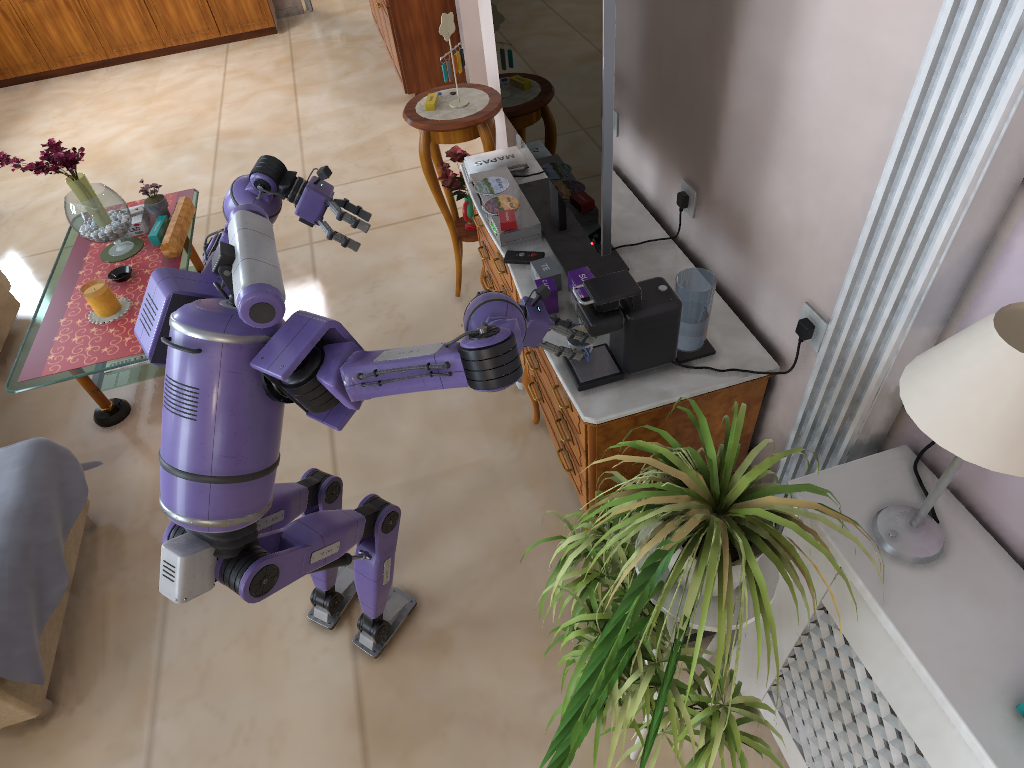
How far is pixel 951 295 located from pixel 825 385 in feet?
1.04

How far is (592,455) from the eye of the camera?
5.240 ft

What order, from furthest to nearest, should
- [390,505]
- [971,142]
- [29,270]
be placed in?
[29,270] > [390,505] > [971,142]

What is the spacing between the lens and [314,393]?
3.802 feet

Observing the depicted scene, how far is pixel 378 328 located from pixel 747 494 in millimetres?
2286

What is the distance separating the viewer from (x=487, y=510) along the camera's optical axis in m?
2.23

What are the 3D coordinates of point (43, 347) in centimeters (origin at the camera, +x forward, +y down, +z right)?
(239.2, -13.9, -178.3)

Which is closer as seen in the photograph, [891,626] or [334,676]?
[891,626]

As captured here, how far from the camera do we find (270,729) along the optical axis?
180.2 centimetres

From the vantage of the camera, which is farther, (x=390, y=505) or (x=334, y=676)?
(x=334, y=676)

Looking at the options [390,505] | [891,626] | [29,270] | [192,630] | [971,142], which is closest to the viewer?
[971,142]

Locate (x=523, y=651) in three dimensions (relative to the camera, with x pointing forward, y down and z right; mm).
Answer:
(1883, 801, 34)

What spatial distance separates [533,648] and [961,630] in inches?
47.11

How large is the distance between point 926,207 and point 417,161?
3.61m

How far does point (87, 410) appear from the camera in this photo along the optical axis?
9.146 feet

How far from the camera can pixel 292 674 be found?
1903 millimetres

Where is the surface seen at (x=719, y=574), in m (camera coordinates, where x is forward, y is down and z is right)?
(0.907, 0.275, 0.299)

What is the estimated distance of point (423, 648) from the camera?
75.52 inches

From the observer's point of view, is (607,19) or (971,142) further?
(607,19)

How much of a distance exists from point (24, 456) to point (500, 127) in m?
2.26

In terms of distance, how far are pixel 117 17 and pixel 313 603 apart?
6285 millimetres

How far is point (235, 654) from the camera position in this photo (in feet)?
6.44

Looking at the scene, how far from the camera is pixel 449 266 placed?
3263 mm
